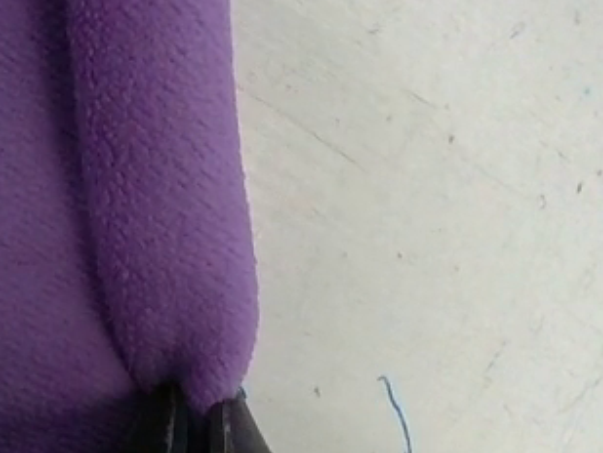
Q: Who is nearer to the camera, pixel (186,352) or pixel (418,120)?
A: I'd say pixel (186,352).
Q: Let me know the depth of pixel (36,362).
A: Around 129 millimetres.
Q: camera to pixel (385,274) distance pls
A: Pixel (385,274) sits about 182 millimetres away.
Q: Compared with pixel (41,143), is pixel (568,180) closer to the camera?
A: no
